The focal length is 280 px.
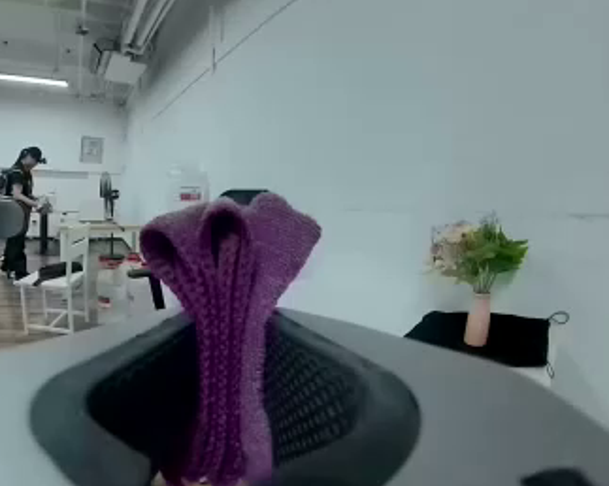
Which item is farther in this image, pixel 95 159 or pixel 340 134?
pixel 95 159

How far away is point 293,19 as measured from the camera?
1176mm

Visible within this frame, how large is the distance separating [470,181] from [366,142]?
0.398m

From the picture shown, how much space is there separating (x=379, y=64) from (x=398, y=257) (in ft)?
2.283

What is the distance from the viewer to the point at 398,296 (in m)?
1.030

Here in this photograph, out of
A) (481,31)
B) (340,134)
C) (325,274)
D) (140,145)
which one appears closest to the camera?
(481,31)

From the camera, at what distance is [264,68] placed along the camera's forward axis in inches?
54.60

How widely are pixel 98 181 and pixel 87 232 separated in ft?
9.274

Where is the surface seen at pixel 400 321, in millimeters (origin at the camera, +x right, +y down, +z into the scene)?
(336, 277, 1030)

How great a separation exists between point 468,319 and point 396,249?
34.3 centimetres

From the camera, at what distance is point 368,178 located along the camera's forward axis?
1.055 metres

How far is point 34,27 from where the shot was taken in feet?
6.156

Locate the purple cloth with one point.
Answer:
(223,245)

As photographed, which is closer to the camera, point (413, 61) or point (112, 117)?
point (413, 61)

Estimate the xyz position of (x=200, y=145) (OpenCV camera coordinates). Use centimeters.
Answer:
(-81.5, -75.5, 205.6)

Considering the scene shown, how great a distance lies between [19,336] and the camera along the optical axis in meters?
1.456

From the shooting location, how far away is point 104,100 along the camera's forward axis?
12.063ft

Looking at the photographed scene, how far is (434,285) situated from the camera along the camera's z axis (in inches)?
36.76
